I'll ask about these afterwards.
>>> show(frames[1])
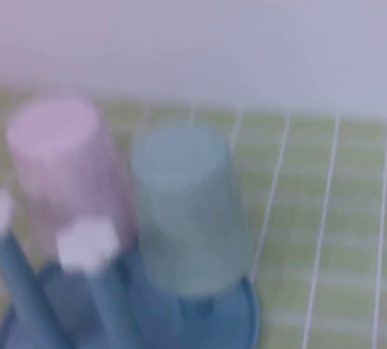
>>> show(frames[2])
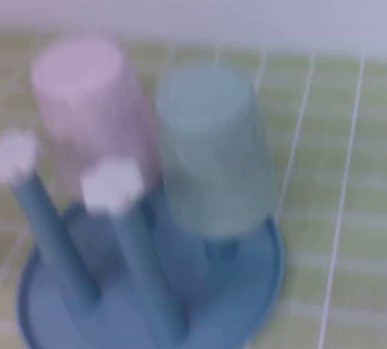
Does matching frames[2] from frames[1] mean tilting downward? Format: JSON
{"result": "yes"}
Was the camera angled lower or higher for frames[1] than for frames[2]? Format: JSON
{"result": "higher"}
